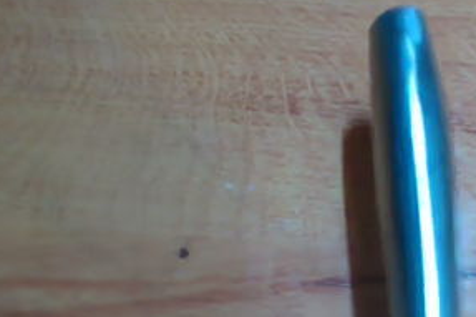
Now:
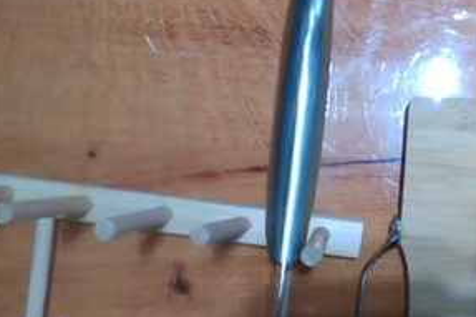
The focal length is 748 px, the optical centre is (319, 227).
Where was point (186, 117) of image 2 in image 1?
[308, 209]
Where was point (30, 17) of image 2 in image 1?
[122, 86]
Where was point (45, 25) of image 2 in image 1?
[140, 96]
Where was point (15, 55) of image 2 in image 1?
[99, 130]
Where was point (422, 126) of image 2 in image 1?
out of view
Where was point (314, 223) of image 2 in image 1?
out of view
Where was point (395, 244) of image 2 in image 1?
out of view
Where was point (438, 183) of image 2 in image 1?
out of view
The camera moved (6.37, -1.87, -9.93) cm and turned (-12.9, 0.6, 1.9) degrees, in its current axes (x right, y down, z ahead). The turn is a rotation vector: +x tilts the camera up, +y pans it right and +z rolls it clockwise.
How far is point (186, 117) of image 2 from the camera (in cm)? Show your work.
Same point in image 1: (308, 209)
Lens distortion: small
With the camera's turn undone = (308, 209) rotated by (12.9, -0.6, -1.9) degrees = (296, 37)
Parallax in x = 296 - 186 = 110 px
Pixels from centre = 296 - 319 = -23 px
Depth = (focal length * move right - pixels from centre * move ahead) / parallax = (748 * 6.37 - (-23) * (-9.93)) / 110 = (4764.76 - 228.39) / 110 = 4536.37 / 110 = 41.2 cm
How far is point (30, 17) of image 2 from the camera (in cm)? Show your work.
Same point in image 1: (122, 86)
Lens distortion: small
With the camera's turn undone = (122, 86) rotated by (12.9, -0.6, -1.9) degrees = (91, -93)
Parallax in y = -93 - 17 = -110 px
Pixels from centre = -93 - 227 = -320 px
Depth = (focal length * move down - pixels from centre * move ahead) / parallax = (748 * (-1.87) - (-320) * (-9.93)) / (-110) = (-1398.76 - 3177.6) / (-110) = -4576.36 / (-110) = 41.6 cm
